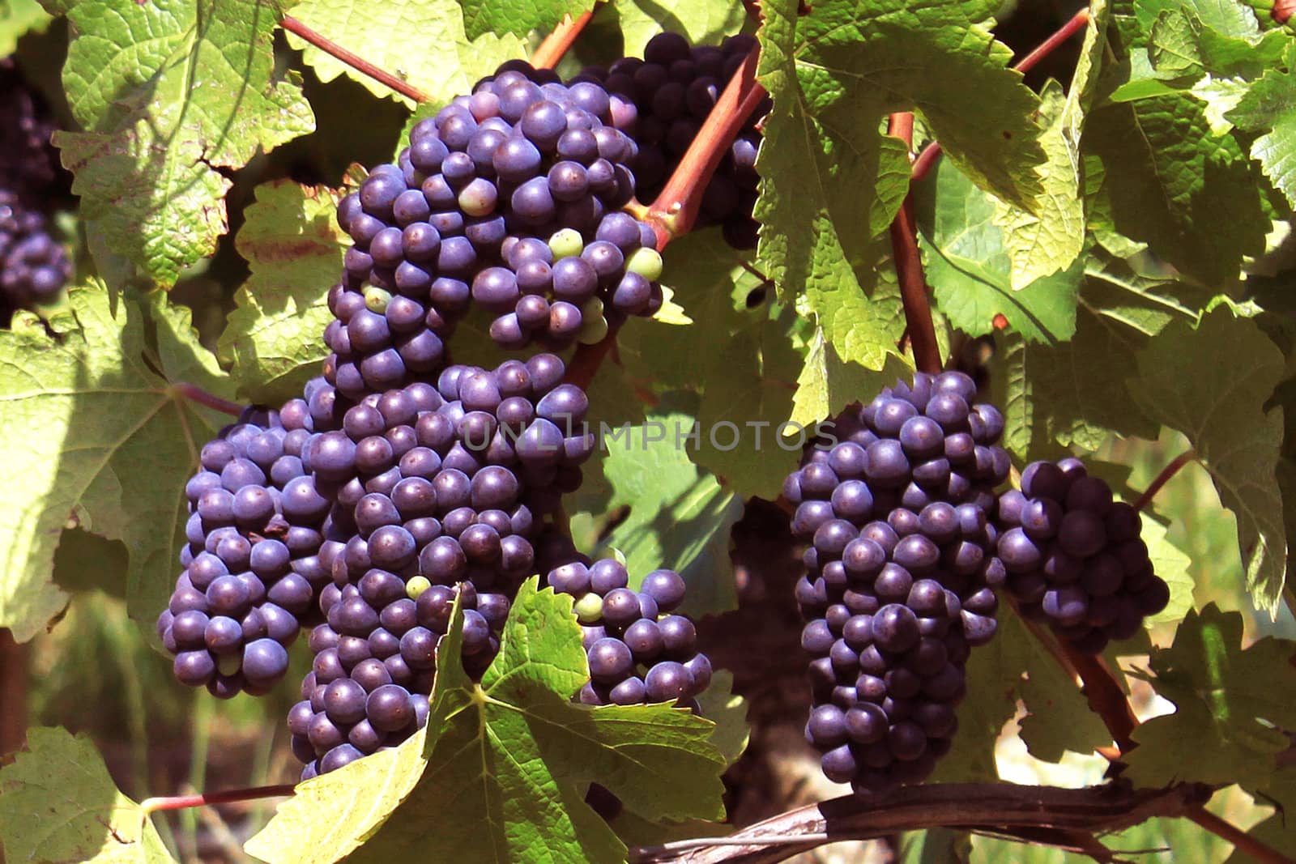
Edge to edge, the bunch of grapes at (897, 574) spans 6.1 centimetres.
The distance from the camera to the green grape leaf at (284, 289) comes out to 67.9 centimetres.
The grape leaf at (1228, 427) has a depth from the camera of 63.0 centimetres.
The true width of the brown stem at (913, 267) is 0.8 centimetres.
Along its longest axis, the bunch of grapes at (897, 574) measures 13.2 centimetres.
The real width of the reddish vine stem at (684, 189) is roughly 1.2 centimetres.
